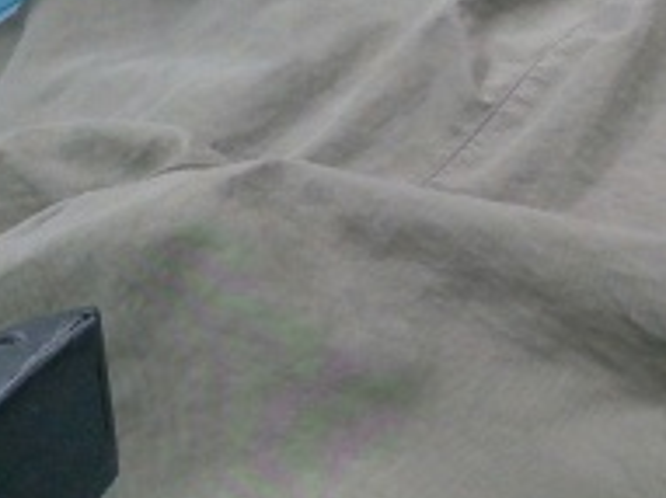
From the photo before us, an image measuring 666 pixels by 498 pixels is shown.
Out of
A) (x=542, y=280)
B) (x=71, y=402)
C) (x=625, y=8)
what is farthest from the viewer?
(x=625, y=8)

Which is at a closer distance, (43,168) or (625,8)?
(43,168)

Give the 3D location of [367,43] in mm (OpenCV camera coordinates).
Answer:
(14, -76, 284)

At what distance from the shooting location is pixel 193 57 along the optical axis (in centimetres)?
30.5

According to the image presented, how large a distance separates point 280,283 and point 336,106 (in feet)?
0.35

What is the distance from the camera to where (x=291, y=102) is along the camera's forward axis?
27.1cm

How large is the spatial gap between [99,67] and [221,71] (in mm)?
48

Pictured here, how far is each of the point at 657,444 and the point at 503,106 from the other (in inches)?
4.90

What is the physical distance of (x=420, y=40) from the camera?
0.27m

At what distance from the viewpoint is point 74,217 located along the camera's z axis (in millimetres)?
163

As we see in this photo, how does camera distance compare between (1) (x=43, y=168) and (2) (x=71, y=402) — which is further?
(1) (x=43, y=168)

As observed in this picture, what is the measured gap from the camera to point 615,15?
0.26m

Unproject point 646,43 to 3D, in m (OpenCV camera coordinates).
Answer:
(0.103, -0.067, 0.241)

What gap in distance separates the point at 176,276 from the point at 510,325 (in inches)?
3.10

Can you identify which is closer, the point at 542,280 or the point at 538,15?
the point at 542,280

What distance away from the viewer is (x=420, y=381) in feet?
0.58

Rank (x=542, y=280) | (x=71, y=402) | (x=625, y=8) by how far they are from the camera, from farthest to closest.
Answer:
(x=625, y=8), (x=542, y=280), (x=71, y=402)

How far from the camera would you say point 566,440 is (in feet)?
0.52

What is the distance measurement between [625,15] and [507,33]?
4.1cm

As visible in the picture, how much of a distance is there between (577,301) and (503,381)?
28 mm

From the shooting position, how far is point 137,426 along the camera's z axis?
0.17 metres

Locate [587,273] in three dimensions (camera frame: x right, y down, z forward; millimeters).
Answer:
(63, 6, 182)

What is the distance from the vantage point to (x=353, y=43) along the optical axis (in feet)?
0.94
